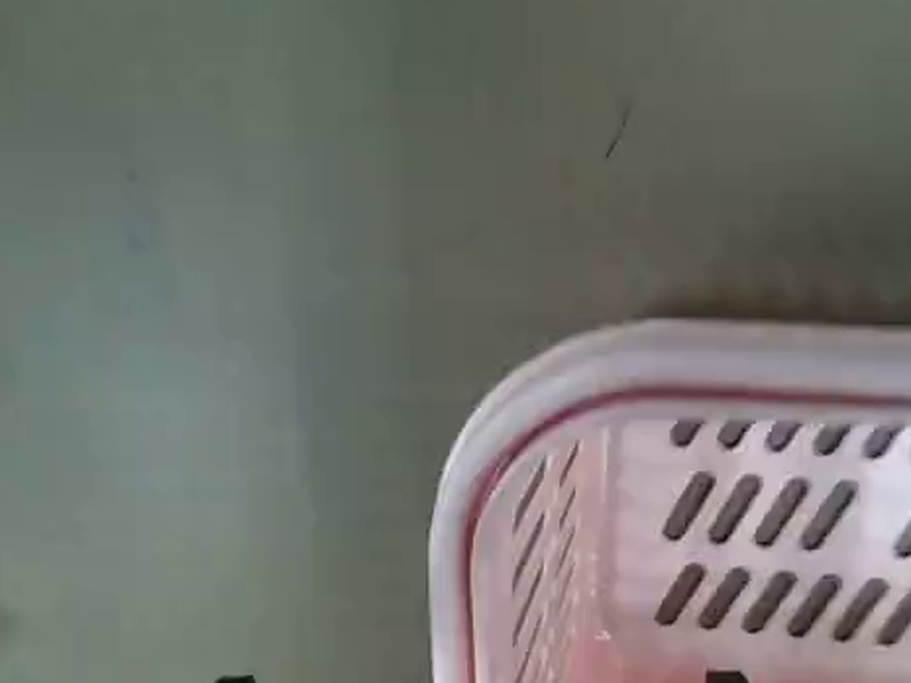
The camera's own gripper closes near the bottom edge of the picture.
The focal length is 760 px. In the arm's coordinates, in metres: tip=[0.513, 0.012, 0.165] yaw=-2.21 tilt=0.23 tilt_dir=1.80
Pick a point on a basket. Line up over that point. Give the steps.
Basket: pixel (888, 525)
Going straight down, the gripper lands at: (502, 637)
Offset right in the image: about 0.125 m
Offset up in the image: about -0.031 m, after correcting for the viewing angle (in raw pixels, the point is above the landing spot)
Image right, in the arm's axes = (cos(yaw), sin(yaw)) = (cos(-2.21), sin(-2.21)) = (-0.597, -0.803)
Image up, in the arm's axes = (-sin(yaw), cos(yaw)) = (0.803, -0.597)
Move = offset right * image right + offset up * image up = 0.125 * (-0.597, -0.803) + (-0.031) * (0.803, -0.597) = (-0.100, -0.082) m
Target = tip + move = (0.513, 0.012) + (-0.100, -0.082) = (0.413, -0.070) m
Length of the move = sqrt((-0.100)^2 + (-0.082)^2) = 0.129 m
Lined up before moving (within 0.02 m)? 0.129 >= 0.02, so no
